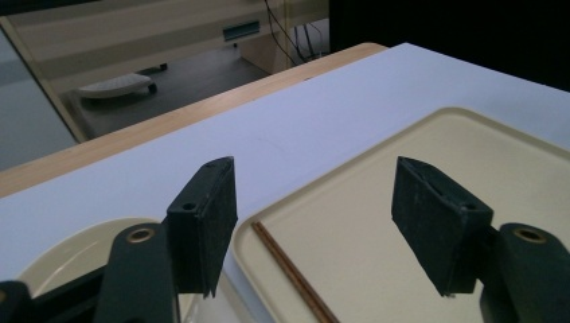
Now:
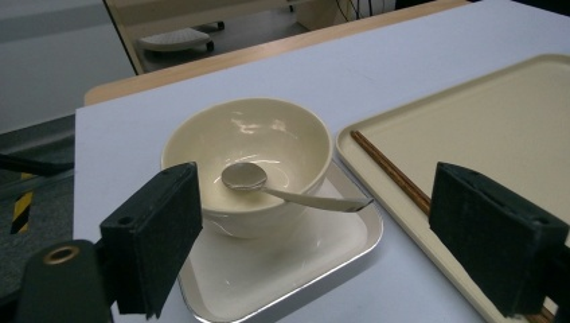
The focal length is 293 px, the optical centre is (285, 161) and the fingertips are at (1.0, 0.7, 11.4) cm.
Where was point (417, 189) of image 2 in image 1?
[315, 295]
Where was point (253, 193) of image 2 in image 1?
out of view
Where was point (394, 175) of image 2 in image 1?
[292, 278]
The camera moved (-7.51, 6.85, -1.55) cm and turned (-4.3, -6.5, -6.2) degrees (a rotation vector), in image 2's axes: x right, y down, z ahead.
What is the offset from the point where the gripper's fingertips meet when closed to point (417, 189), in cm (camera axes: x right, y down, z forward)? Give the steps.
Same point in image 1: (315, 295)
Lens distortion: small
With the camera's turn undone = (315, 295) rotated by (4.3, 6.5, 6.2) degrees = (334, 275)
Shift in y = 275 - 189 = 86 px
Pixels from centre = 275 - 161 = 114 px
Depth = (focal length * move down - pixels from centre * move ahead) / shift = (293 * 6.85 - 114 * (-1.55)) / 86 = (2007.05 - (-176.7)) / 86 = 2183.75 / 86 = 25.4 cm
Right of the camera = (x - centre x) * depth / focal length = (417 - 285) * 25.4 / 293 = 11.4 cm
Down from the camera = (y - centre y) * depth / focal length = (189 - 161) * 25.4 / 293 = 2.4 cm
Offset = (right, down, depth) - fingertips = (11.4, 2.4, 25.4) - (1.0, 0.7, 11.4) = (10.4, 1.7, 14.0) cm
If I closed now, would that point be between the fingertips? no
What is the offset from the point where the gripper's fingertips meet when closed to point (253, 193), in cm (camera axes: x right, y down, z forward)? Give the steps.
Same point in image 1: out of view, so can't triangulate
Depth ~ 24.4 cm
Right of the camera = (x - centre x) * depth / focal length = (253 - 285) * 24.4 / 293 = -2.7 cm
Down from the camera = (y - centre y) * depth / focal length = (193 - 161) * 24.4 / 293 = 2.7 cm
Offset = (right, down, depth) - fingertips = (-2.7, 2.7, 24.4) - (1.0, 0.7, 11.4) = (-3.7, 2.0, 13.0) cm
If I closed now, would that point be between the fingertips? no
